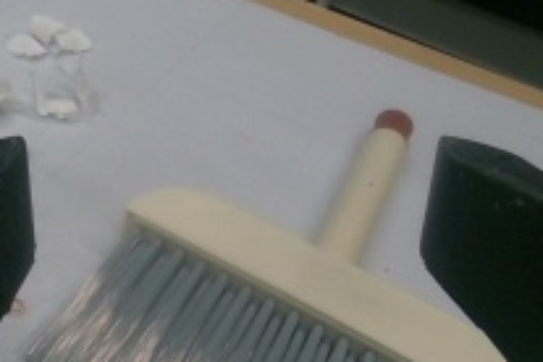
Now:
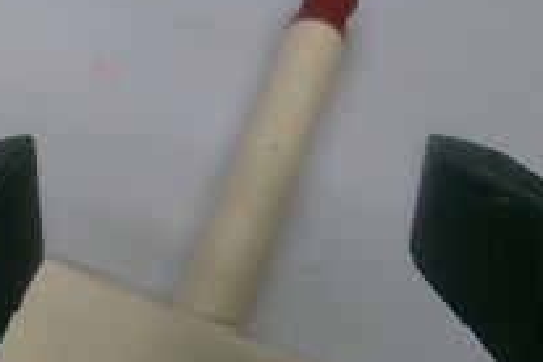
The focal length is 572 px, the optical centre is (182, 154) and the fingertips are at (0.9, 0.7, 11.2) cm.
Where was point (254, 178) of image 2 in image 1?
[360, 197]
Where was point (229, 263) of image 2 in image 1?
[348, 234]
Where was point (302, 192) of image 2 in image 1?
[384, 218]
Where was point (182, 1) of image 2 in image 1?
[293, 110]
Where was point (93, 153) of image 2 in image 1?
[240, 177]
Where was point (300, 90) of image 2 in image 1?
[382, 164]
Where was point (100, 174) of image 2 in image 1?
[247, 187]
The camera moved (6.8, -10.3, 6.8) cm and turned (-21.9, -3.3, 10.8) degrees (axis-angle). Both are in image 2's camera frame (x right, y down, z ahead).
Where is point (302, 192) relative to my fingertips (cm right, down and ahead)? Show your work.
In image 1: (384, 218)
Lens distortion: small
Corrected for the turn = (384, 218) rotated by (21.9, 3.3, -10.8) degrees = (420, -51)
Shift in y = -51 - 192 = -243 px
Pixels from centre = -51 - 154 = -205 px
Depth = (focal length · move down - pixels from centre · move ahead) / shift = (572 · (-10.3) - (-205) · 6.8) / (-243) = (-5891.6 - (-1394)) / (-243) = -4497.6 / (-243) = 18.5 cm
Right of the camera = (x - centre x) · depth / focal length = (302 - 182) · 18.5 / 572 = 3.9 cm
Down from the camera = (y - centre y) · depth / focal length = (192 - 154) · 18.5 / 572 = 1.2 cm
From the fingertips = (right, down, depth) - fingertips = (3.9, 1.2, 18.5) - (0.9, 0.7, 11.2) = (3.0, 0.5, 7.3) cm
If I closed now, would that point be between the fingertips? no
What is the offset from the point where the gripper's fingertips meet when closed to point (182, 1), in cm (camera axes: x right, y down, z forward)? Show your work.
In image 1: (293, 110)
Lens distortion: small
Corrected for the turn = (293, 110) rotated by (21.9, 3.3, -10.8) degrees = (309, -157)
Shift in y = -157 - 1 = -158 px
Pixels from centre = -157 - 154 = -311 px
Depth = (focal length · move down - pixels from centre · move ahead) / shift = (572 · (-10.3) - (-311) · 6.8) / (-158) = (-5891.6 - (-2114.8)) / (-158) = -3776.8 / (-158) = 23.9 cm
Right of the camera = (x - centre x) · depth / focal length = (182 - 182) · 23.9 / 572 = 0.0 cm
Down from the camera = (y - centre y) · depth / focal length = (1 - 154) · 23.9 / 572 = -6.4 cm
From the fingertips = (right, down, depth) - fingertips = (0.0, -6.4, 23.9) - (0.9, 0.7, 11.2) = (-0.9, -7.1, 12.7) cm
If I closed now, would that point be between the fingertips? no
